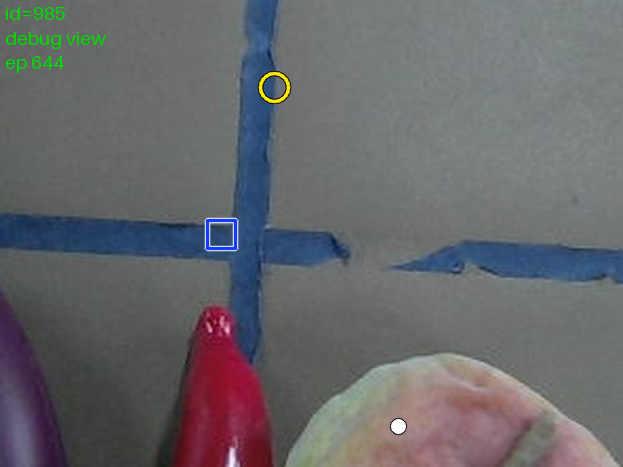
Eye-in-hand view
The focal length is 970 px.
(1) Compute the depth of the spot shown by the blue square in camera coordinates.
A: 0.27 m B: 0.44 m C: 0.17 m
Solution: A: 0.27 m
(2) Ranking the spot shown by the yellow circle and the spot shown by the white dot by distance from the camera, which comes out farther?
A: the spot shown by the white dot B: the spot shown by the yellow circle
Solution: B: the spot shown by the yellow circle
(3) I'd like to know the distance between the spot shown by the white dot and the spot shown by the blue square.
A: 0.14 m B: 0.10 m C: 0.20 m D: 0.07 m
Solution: B: 0.10 m
